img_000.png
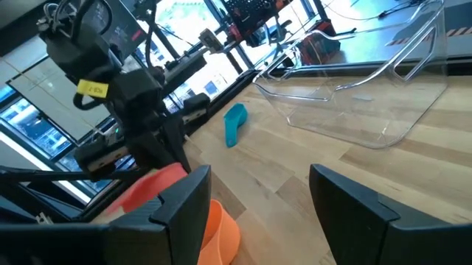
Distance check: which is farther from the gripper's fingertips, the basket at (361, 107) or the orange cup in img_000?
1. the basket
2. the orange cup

1

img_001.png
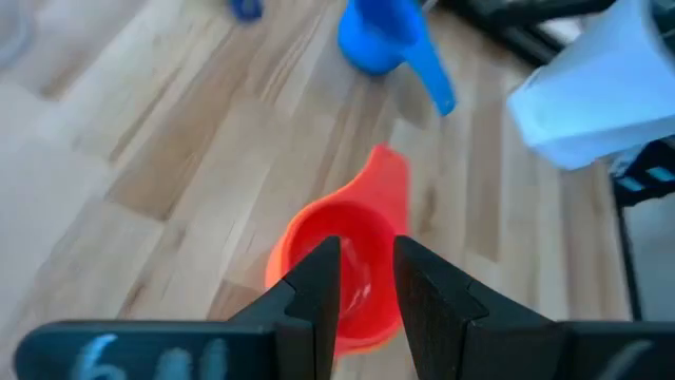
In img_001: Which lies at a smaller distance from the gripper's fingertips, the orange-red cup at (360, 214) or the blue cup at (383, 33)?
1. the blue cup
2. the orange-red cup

2

